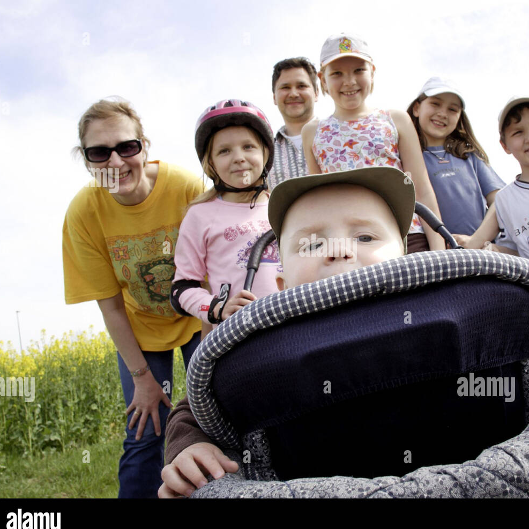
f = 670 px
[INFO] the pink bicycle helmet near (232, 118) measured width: 0.20 m
